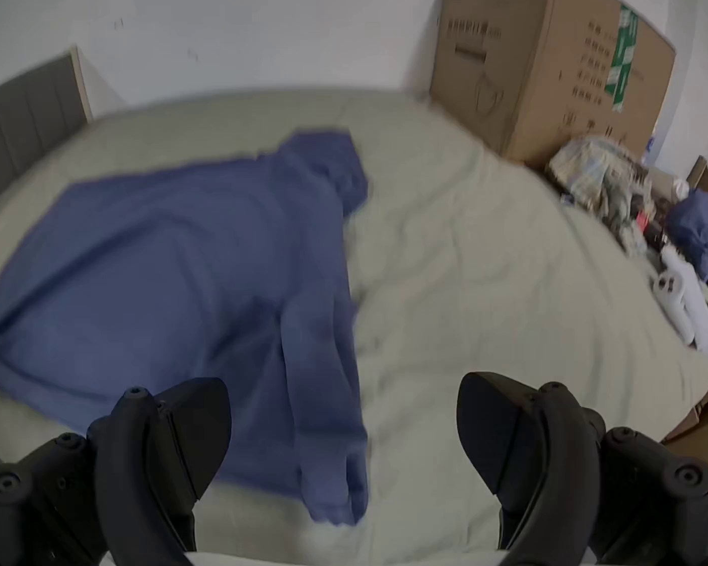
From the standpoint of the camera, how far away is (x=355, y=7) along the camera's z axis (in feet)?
2.209

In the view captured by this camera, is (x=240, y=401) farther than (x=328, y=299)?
No

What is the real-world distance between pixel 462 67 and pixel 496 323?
2.625 feet

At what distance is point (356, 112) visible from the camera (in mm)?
663

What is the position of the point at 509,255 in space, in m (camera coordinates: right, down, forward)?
(0.203, -0.031, 0.338)

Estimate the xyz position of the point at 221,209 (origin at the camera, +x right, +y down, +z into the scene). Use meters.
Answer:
(-0.175, -0.094, 0.343)

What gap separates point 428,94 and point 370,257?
3.134ft

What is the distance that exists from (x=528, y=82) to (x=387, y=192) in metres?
0.408

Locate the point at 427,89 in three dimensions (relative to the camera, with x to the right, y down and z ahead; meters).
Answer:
(0.299, -0.754, 0.931)

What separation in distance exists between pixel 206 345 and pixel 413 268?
0.224m

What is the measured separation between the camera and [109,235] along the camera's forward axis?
0.983 ft

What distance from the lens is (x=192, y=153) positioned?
46.8cm

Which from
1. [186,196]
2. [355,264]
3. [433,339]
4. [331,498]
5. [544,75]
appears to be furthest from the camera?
[544,75]

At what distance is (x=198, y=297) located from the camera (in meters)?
0.260

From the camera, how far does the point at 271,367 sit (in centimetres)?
22.4

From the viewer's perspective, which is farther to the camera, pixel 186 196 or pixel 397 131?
pixel 397 131

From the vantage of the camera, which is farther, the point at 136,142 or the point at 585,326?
the point at 136,142

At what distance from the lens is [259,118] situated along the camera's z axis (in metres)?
0.607

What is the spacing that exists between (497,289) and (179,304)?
1.112 feet

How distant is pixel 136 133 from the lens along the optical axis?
569 millimetres

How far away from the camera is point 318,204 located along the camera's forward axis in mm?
341

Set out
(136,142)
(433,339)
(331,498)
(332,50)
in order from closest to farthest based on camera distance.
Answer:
(331,498)
(433,339)
(136,142)
(332,50)

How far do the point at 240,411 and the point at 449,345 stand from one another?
188 millimetres
